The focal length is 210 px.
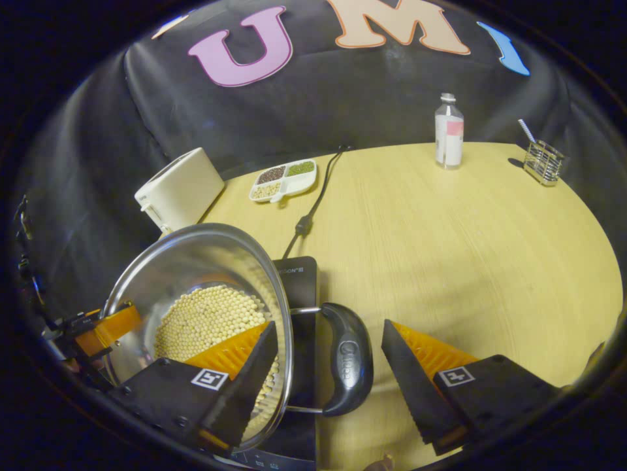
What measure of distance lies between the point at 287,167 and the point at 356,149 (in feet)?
0.68

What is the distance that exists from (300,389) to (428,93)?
0.69 metres

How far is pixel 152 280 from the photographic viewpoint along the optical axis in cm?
21.1

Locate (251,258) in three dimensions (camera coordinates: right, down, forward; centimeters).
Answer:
(-5.5, 2.2, 17.9)

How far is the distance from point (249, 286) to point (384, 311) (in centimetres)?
15.3

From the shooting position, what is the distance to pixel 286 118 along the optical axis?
47.7 centimetres

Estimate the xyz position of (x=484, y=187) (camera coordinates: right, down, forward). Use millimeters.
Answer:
(341, -115, 311)

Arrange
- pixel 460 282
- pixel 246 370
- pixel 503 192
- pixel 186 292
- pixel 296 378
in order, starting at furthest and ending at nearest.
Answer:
pixel 503 192 > pixel 186 292 > pixel 460 282 > pixel 296 378 > pixel 246 370

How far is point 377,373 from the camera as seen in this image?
0.16m

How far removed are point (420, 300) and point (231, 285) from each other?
221 mm

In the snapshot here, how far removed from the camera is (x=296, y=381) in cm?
13.5

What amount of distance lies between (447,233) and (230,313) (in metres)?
0.31

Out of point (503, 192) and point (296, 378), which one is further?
point (503, 192)

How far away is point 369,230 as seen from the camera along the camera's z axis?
31.0 centimetres

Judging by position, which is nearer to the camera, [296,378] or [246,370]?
[246,370]

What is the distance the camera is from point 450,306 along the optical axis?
19.1 cm

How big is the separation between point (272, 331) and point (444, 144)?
46.1 centimetres

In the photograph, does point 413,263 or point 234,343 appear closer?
point 234,343

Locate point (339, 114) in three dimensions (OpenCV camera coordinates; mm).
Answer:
(62, -359, 462)

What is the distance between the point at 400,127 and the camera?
1.548 ft

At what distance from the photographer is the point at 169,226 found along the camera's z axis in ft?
1.21

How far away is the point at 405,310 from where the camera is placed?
0.21 metres

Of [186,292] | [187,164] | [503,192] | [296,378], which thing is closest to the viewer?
[296,378]
